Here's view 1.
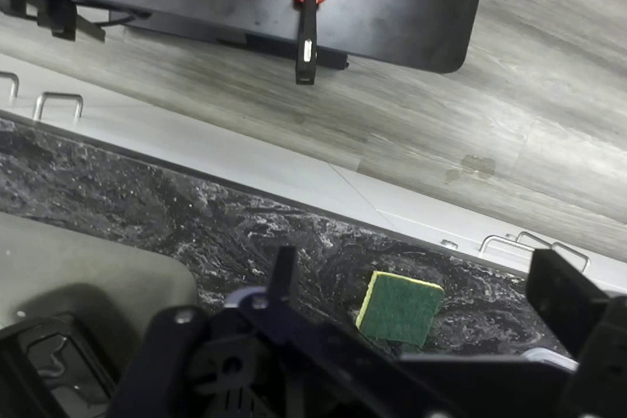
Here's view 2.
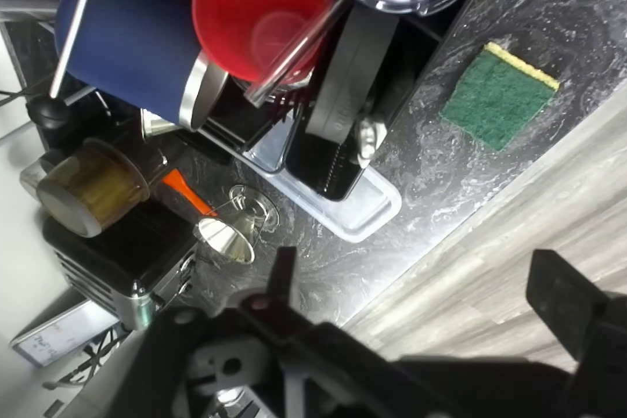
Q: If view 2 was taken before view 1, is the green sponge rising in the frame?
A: no
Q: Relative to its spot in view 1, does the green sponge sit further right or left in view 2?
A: right
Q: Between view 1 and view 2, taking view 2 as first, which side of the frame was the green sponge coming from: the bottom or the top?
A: the top
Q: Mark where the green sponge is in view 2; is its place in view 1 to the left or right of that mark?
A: left
